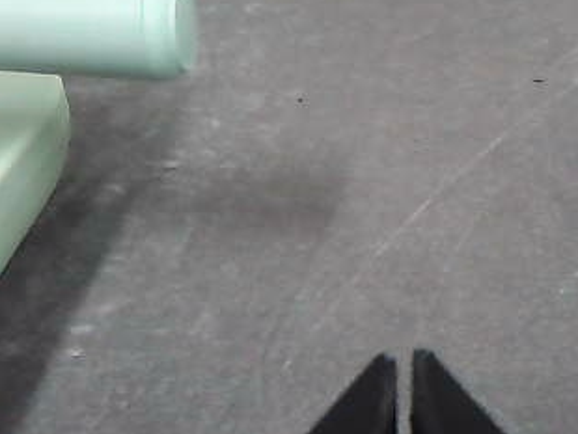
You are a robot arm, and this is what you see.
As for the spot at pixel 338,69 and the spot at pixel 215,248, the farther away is the spot at pixel 338,69.
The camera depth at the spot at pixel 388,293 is 305 mm.
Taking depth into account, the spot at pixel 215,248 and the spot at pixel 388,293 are 72 mm apart.
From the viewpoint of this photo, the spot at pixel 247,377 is 279 mm away.
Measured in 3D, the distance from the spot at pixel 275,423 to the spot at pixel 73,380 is 68 mm.
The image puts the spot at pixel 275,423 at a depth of 262 mm.
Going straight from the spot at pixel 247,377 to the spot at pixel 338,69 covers 218 mm.
